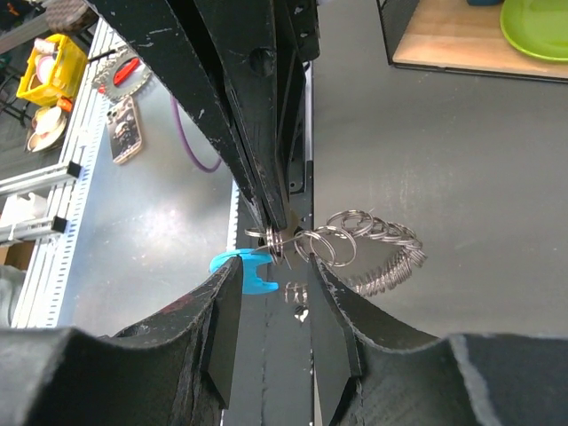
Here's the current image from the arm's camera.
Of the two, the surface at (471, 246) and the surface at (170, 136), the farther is the surface at (170, 136).
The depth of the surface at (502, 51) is 41.8 centimeters.
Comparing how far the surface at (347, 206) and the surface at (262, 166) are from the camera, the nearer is the surface at (262, 166).
